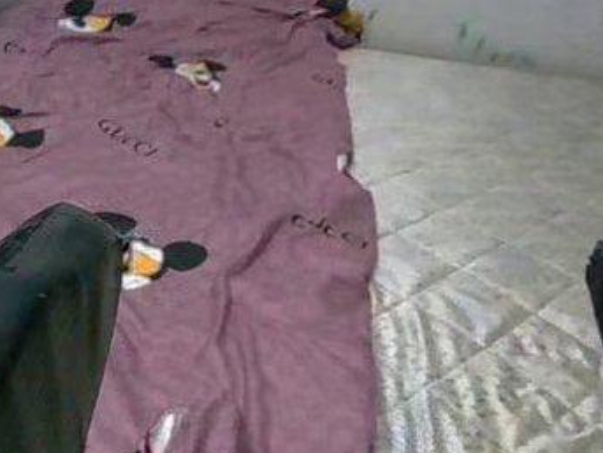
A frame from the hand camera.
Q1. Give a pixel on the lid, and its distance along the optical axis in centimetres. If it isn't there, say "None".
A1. None

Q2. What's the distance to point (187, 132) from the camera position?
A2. 97.8 cm

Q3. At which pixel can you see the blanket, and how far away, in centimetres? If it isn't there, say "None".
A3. (215, 258), 75.8 cm

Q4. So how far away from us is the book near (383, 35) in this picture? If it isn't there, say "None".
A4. None

